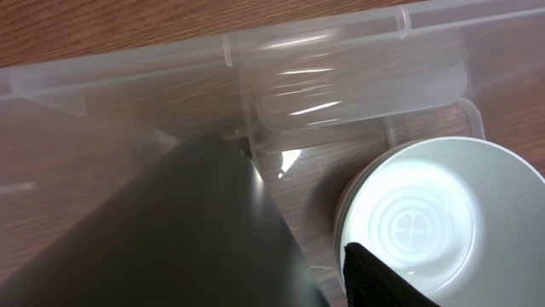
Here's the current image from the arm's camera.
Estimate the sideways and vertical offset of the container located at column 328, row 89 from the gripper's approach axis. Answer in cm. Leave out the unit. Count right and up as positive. (4.3, 2.4)
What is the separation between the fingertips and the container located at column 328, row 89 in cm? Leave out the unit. 15.1
